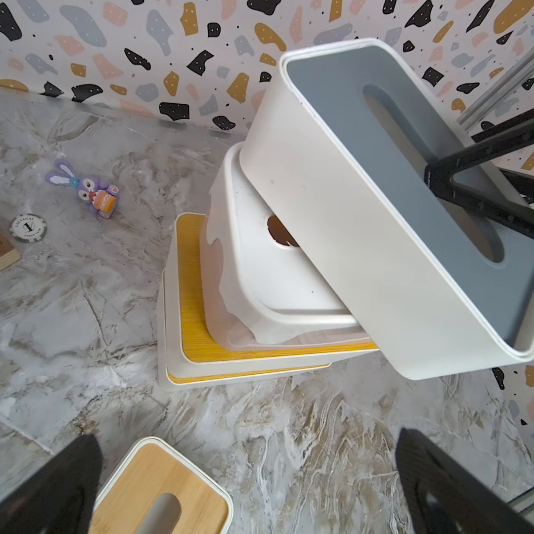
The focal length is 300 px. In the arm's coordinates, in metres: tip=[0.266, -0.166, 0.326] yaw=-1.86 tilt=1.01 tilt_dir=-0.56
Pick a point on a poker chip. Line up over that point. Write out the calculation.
Poker chip: at (29, 227)
Spot straight below the gripper: (153, 447)
Gap right in the picture ≈ -0.188 m
Gap up in the picture ≈ 0.242 m
Picture right, in the arm's axes = (cos(yaw), sin(yaw)) = (cos(-1.86), sin(-1.86)) = (-0.285, -0.958)
Picture up, in the arm's axes = (-sin(yaw), cos(yaw)) = (0.958, -0.285)
Move = gap right × picture right + gap up × picture up = -0.188 × (-0.285, -0.958) + 0.242 × (0.958, -0.285) = (0.285, 0.111) m
Goal = tip + move = (0.266, -0.166) + (0.285, 0.111) = (0.551, -0.055) m
Distance to move = √(0.285² + 0.111²) = 0.306 m
Lined up before the move (within 0.02 m)? 0.306 ≥ 0.02, so no
